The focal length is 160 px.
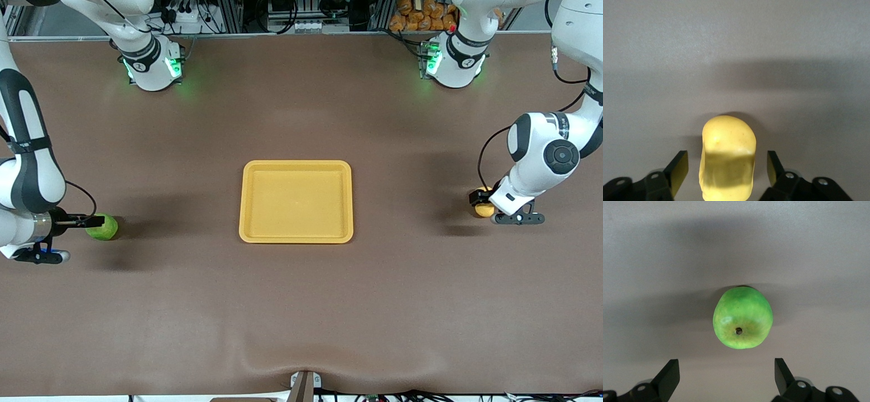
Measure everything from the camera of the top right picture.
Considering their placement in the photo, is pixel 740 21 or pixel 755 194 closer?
pixel 740 21

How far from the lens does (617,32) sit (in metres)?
0.156

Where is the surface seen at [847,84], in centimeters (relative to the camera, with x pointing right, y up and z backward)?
(10.7, 1.7, -15.7)

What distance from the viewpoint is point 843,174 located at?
0.179 metres

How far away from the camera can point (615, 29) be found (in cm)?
15.6

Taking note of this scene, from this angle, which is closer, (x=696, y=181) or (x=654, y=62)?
(x=654, y=62)

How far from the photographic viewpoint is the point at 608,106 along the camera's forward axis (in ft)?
0.575

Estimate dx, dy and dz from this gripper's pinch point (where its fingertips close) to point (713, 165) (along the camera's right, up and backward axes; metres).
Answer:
(-0.010, 0.010, 0.030)

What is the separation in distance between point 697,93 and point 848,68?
0.490 feet

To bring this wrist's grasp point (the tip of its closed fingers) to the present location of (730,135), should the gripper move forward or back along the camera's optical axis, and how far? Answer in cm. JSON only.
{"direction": "back", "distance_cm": 3.2}

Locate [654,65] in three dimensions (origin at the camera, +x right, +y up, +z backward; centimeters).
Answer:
(-8.4, 3.7, -16.2)

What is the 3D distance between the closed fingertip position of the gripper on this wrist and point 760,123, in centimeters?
5.3

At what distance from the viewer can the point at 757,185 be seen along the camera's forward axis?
18.8 centimetres

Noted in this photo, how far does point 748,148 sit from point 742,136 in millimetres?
11

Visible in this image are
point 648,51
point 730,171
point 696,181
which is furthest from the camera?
point 696,181

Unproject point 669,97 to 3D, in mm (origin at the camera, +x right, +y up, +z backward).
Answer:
(-72, 6, -169)

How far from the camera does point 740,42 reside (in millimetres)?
153

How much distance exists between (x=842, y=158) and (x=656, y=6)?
0.800 feet

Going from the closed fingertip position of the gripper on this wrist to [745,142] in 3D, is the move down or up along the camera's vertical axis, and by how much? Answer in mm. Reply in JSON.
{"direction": "up", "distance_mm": 28}

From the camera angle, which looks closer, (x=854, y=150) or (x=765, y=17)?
(x=765, y=17)

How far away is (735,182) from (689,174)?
3.05 inches

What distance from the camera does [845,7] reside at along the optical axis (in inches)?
5.59

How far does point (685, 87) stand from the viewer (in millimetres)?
166

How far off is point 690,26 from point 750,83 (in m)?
0.079

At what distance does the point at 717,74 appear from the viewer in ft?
0.528

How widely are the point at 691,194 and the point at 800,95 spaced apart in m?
0.171

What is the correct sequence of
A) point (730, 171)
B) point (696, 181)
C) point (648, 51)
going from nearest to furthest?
point (730, 171) < point (648, 51) < point (696, 181)
